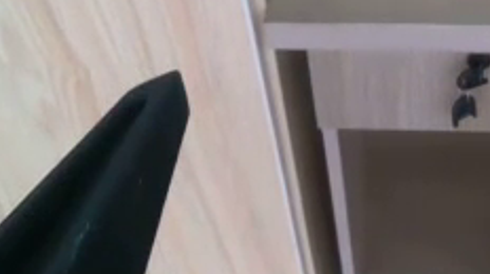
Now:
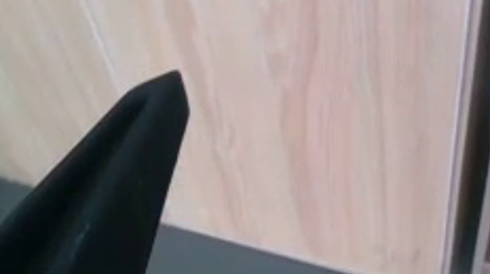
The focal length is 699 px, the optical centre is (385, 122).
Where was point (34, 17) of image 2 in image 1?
out of view
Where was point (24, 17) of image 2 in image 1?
out of view
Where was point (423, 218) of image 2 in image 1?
out of view
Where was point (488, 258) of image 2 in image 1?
out of view
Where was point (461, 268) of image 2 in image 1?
out of view
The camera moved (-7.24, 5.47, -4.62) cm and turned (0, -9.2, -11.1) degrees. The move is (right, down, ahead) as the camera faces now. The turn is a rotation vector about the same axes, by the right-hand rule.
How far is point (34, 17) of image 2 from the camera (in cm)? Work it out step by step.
Same point in image 1: out of view, so can't triangulate
Depth by eye ≈ 77.4 cm
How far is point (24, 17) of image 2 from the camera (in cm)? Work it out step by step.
Same point in image 1: out of view, so can't triangulate
Depth by eye ≈ 78.1 cm
